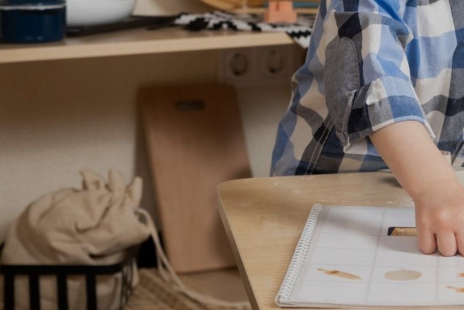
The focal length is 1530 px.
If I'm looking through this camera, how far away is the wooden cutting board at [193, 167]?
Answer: Around 324.1 centimetres.
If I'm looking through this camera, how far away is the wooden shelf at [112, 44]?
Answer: Around 270.0 centimetres.
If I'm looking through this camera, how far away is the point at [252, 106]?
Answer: Around 340.6 centimetres.
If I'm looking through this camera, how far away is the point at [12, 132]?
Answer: Around 314.0 centimetres.
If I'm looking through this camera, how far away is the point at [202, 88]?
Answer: Around 327.4 centimetres.
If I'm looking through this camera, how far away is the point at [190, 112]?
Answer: Around 325.6 centimetres.
